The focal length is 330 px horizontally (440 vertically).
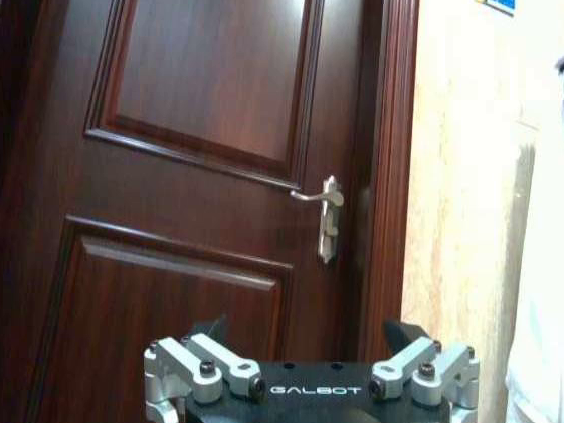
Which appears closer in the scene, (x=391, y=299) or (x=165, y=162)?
(x=391, y=299)

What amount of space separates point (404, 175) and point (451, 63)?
25.7cm

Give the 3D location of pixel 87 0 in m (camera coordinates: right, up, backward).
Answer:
(-0.391, 0.319, -0.664)

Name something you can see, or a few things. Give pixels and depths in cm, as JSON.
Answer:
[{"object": "door", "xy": [203, 172], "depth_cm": 67.2}]

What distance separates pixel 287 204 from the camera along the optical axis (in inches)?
27.61

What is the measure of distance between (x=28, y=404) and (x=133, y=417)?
0.557ft

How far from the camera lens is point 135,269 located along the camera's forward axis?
624mm

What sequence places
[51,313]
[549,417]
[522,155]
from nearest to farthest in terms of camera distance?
[51,313], [549,417], [522,155]

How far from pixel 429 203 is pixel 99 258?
65.5cm

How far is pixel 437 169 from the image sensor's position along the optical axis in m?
0.679

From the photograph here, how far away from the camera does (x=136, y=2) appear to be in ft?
2.245

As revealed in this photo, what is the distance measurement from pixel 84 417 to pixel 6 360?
148 mm

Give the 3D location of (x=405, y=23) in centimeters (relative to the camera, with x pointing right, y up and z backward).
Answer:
(26.4, 30.1, -68.8)

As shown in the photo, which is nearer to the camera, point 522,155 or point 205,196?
point 205,196

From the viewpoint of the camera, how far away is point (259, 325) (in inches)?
26.02

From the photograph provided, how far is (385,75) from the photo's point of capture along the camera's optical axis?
66.9cm

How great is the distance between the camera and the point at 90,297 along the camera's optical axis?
0.602m

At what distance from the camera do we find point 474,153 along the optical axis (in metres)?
0.702
